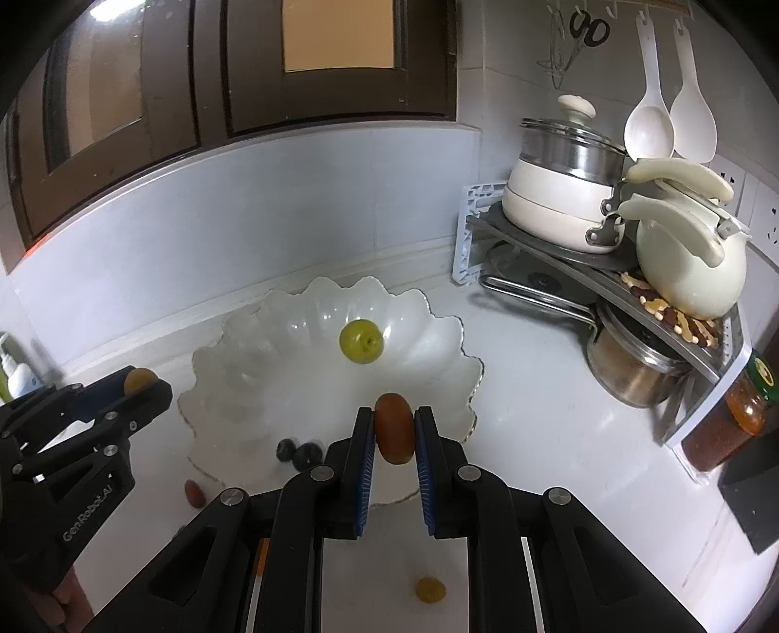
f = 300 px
- I need the width of the green fruit at (361, 341). (in cm) Write numbers in words.
- five centimetres
- What is the true 3D distance from the reddish-brown fruit at (195, 493) to the corner rack at (602, 283), in cm? Write numbers in words.
- forty-six centimetres
- how far the white scalloped bowl at (234, 370) from the dark berry at (286, 449)
(in cm) Write numbers in words.
- twelve centimetres
- Of the two, the white scalloped bowl and the small yellow fruit at (430, 589), which one is farther back?
- the white scalloped bowl
